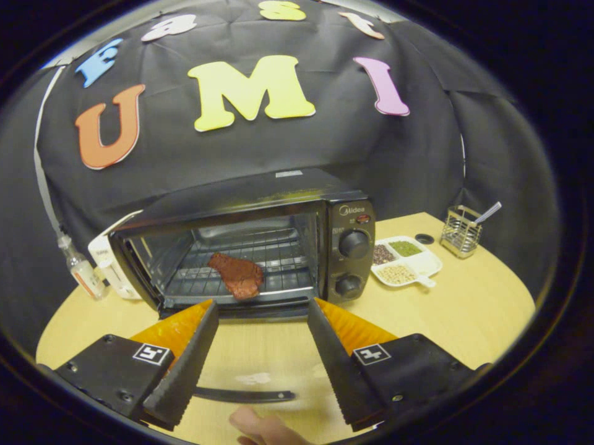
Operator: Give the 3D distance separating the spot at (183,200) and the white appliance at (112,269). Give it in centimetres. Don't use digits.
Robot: twenty-two centimetres
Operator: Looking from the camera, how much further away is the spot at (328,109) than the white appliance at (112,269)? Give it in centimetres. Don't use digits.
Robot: twenty-six centimetres
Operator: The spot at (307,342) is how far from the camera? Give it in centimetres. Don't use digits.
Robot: twenty-three centimetres
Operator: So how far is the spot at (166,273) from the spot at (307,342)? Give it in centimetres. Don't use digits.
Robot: twenty-six centimetres
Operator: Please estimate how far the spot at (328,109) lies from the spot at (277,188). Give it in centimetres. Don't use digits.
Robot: forty-three centimetres
